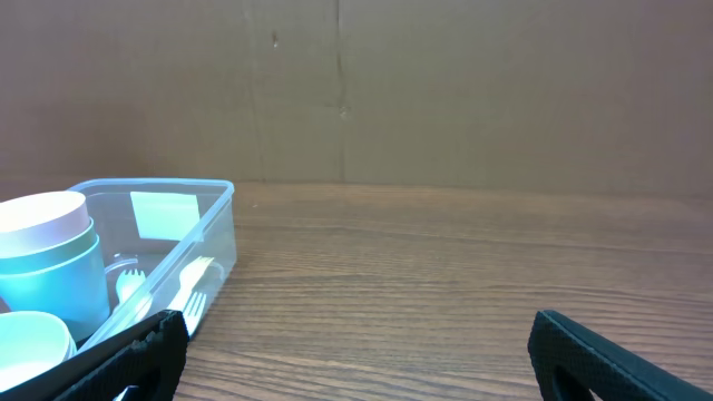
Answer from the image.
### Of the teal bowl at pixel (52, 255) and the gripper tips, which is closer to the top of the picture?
The teal bowl at pixel (52, 255) is nearer the top of the picture than the gripper tips.

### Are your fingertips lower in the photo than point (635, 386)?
No.

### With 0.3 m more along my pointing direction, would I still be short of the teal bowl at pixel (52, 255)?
no

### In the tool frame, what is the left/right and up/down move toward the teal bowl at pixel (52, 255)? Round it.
To center the teal bowl at pixel (52, 255) on the tool axis, the gripper moves 0.24 m to the left and 0.09 m down.

